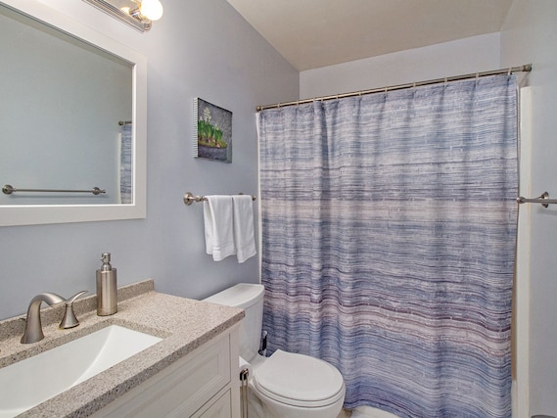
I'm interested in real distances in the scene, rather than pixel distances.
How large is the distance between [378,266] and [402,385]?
0.70m

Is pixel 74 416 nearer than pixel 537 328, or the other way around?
pixel 74 416

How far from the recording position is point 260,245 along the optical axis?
6.63ft

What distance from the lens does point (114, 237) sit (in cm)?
109

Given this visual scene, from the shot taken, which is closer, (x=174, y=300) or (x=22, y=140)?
(x=22, y=140)

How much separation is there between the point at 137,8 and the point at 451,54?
7.38ft

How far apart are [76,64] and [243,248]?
3.60 ft

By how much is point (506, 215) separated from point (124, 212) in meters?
1.79

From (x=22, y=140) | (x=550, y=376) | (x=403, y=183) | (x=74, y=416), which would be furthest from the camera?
(x=403, y=183)

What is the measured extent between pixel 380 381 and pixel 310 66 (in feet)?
8.35

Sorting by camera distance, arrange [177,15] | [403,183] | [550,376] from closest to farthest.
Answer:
[550,376] → [177,15] → [403,183]

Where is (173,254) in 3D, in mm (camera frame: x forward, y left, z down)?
(1344, 503, 216)

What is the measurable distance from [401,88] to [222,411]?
5.78ft

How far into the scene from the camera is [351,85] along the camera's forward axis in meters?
2.49

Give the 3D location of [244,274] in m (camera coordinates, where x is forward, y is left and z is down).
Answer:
(1.87, 0.23, 0.44)

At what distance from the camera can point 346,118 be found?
173cm

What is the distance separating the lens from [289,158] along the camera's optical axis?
1.89 metres

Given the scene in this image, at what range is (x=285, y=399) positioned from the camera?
126 cm

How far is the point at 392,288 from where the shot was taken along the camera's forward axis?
5.39 feet

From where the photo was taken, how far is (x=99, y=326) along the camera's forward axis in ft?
3.03

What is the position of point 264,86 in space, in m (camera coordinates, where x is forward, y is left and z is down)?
(2.10, 0.10, -0.92)

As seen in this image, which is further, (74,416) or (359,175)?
(359,175)

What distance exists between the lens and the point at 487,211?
142 cm
